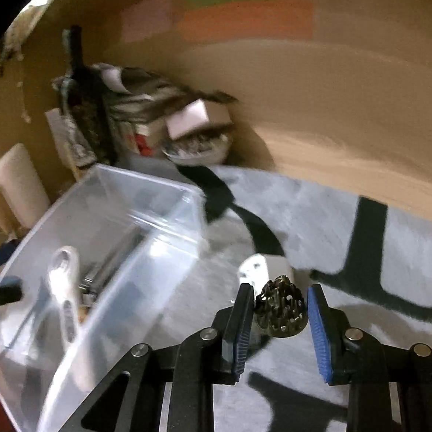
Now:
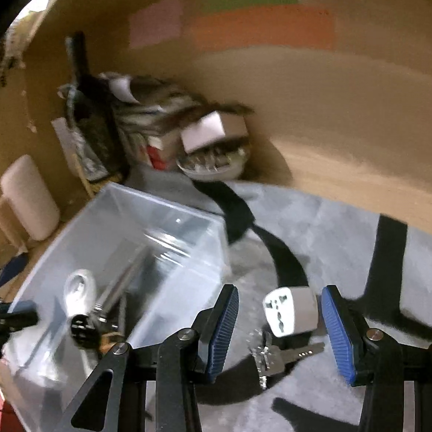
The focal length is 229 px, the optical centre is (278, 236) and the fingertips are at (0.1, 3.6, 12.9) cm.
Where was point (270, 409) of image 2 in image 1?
[245, 384]
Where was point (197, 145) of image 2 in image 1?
[182, 131]
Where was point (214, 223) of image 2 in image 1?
[195, 200]
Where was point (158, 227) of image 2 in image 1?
[141, 206]
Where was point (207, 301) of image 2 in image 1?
[185, 274]
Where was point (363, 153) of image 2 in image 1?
[343, 137]
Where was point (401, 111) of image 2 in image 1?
[378, 96]
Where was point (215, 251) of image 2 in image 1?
[194, 226]
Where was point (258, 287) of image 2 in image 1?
[235, 261]
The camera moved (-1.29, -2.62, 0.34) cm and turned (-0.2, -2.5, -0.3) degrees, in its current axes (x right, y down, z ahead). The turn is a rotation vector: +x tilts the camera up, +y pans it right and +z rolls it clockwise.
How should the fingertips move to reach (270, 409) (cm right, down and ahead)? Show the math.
In image 1: (245, 384)
Lens distortion: too large to triangulate
Depth by eye ≈ 14.3 cm
Right of the camera ≈ -0.6 cm
Down from the camera ≈ 13.7 cm
From the fingertips = (right, down, depth) - fingertips = (-0.6, 13.7, 14.3) - (0.1, 3.6, 12.9) = (-0.7, 10.1, 1.4) cm
Between the fingers? no
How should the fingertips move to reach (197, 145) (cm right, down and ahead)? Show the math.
In image 1: (182, 131)
Lens distortion: too large to triangulate
Depth by eye ≈ 28.8 cm
Right of the camera ≈ -11.5 cm
Down from the camera ≈ -12.8 cm
From the fingertips = (right, down, depth) - fingertips = (-11.5, -12.8, 28.8) - (0.1, 3.6, 12.9) = (-11.6, -16.4, 15.9) cm
Between the fingers? no
